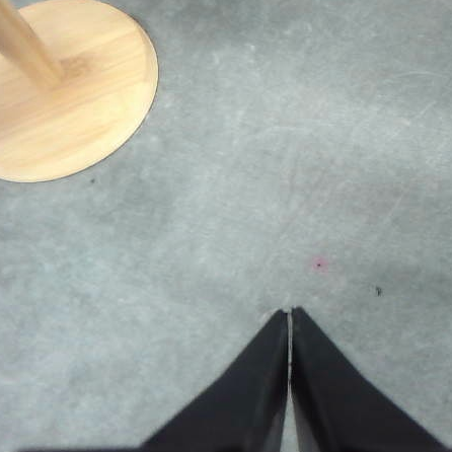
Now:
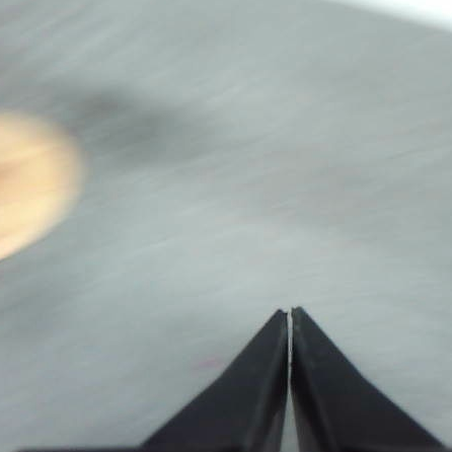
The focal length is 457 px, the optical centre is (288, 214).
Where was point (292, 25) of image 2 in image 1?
out of view
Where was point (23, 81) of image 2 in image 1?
out of view
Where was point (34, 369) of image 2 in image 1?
[141, 270]
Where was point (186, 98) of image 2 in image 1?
out of view
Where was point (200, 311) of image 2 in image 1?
[292, 213]
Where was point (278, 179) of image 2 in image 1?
[378, 50]
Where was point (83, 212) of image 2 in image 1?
[167, 105]
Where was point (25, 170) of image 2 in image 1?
[105, 61]
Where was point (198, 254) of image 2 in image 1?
[288, 149]
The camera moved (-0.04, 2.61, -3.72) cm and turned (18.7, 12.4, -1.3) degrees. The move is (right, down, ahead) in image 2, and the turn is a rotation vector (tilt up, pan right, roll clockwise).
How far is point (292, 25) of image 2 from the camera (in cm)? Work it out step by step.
Same point in image 1: out of view, so can't triangulate
Depth by eye ≈ 56.5 cm
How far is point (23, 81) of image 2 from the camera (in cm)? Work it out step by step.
Same point in image 1: out of view, so can't triangulate
Depth by eye ≈ 43.6 cm
